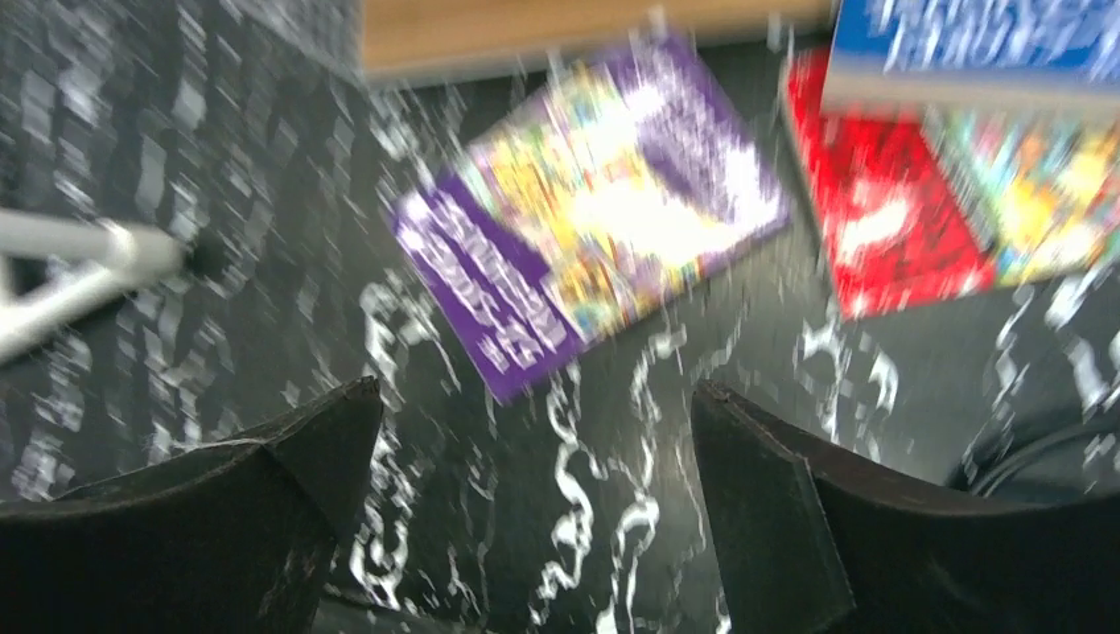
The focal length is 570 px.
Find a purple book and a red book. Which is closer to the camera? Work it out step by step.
Purple book: at (612, 194), depth ≈ 32.0 cm
Red book: at (908, 258), depth ≈ 28.0 cm
Compare the depths: 28.0 < 32.0
Closer to the camera: red book
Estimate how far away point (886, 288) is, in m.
0.283
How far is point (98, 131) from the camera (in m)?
0.478
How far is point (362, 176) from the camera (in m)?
0.399
